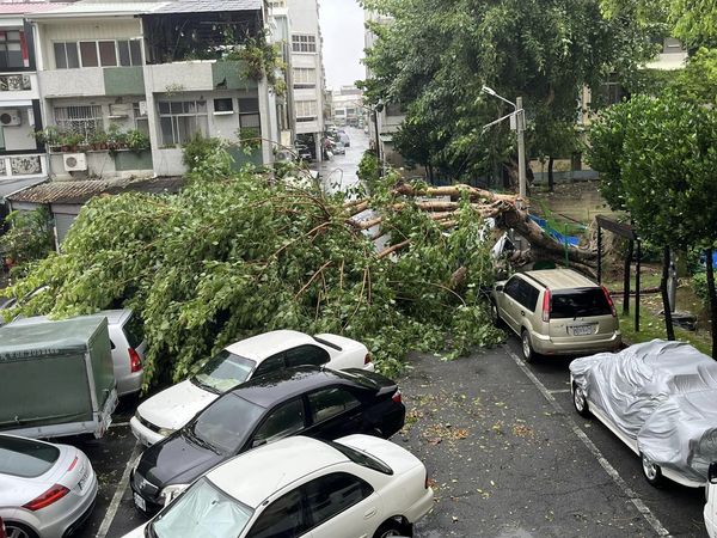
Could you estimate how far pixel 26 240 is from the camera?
23.9 meters

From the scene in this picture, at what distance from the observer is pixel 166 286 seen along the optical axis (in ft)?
42.3

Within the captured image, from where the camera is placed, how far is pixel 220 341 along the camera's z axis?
1263cm

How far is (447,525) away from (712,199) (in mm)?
6226

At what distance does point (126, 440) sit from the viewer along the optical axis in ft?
35.4

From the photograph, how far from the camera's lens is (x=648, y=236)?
11.5 m

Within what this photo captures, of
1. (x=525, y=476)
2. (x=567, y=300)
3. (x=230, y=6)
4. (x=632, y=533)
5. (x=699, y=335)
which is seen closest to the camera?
(x=632, y=533)

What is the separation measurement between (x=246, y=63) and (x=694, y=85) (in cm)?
2011

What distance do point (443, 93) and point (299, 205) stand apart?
14937 mm

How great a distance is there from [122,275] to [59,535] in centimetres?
681

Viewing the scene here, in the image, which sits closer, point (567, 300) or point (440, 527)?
point (440, 527)

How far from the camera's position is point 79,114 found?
89.4ft

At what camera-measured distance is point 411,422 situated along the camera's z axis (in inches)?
424

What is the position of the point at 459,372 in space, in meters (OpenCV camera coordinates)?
(1.91, 1.96, 12.95)

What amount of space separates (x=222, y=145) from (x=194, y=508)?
17313 mm

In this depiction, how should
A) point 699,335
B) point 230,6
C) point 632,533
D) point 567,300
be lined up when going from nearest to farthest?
point 632,533 < point 567,300 < point 699,335 < point 230,6

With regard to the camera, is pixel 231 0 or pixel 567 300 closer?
pixel 567 300

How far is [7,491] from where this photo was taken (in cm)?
754

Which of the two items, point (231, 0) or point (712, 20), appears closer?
point (712, 20)

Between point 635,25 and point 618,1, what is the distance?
9365 mm

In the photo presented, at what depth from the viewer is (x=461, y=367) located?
43.3ft

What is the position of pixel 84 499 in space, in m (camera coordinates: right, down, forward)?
(-3.26, 2.73, 8.12)

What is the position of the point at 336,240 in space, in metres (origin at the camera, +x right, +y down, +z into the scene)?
(-0.48, -0.61, 14.87)
